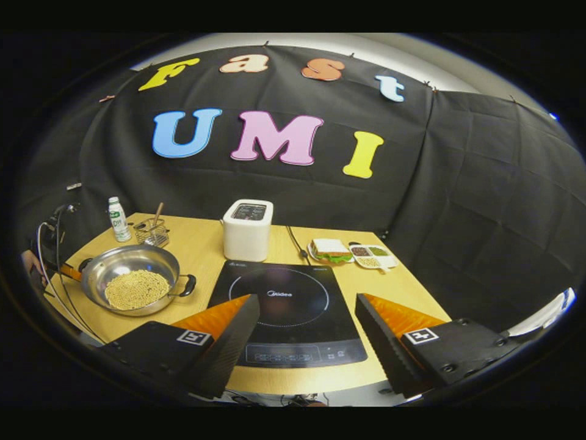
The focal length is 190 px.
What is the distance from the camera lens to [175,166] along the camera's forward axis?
2.493ft

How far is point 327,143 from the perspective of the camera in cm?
79.7

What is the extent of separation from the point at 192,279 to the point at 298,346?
0.852 ft

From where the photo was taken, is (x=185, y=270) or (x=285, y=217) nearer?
(x=185, y=270)

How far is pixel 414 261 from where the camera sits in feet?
2.949

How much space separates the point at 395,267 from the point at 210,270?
0.596 meters

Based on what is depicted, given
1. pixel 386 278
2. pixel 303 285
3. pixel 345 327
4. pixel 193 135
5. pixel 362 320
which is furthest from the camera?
pixel 193 135

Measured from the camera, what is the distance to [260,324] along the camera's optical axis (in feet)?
0.887

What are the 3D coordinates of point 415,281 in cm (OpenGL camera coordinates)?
(40.6, -22.3, -47.5)

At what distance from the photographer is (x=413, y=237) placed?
918 millimetres

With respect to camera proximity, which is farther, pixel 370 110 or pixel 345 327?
pixel 370 110

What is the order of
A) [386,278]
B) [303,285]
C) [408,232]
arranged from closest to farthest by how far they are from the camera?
[303,285], [386,278], [408,232]

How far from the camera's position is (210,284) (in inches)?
15.79

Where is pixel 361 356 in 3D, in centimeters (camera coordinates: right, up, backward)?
(11.2, -26.1, -20.9)

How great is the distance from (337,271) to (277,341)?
0.315 metres

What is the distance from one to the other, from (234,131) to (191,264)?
0.674 meters

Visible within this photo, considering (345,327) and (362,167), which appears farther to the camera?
(362,167)

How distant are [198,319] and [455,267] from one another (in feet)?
3.470

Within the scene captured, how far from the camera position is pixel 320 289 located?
38.8 cm

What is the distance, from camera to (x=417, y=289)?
43.0 centimetres

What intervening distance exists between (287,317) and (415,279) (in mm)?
461

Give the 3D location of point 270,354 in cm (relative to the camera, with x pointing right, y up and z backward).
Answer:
(-4.2, -23.5, -21.1)

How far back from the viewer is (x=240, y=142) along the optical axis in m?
0.761
